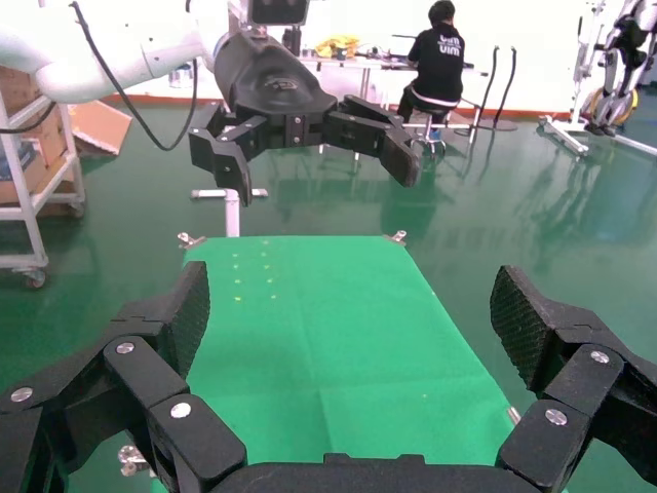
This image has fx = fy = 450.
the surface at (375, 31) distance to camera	4.18 m
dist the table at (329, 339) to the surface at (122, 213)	2.15 m
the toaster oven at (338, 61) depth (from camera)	toaster oven not found
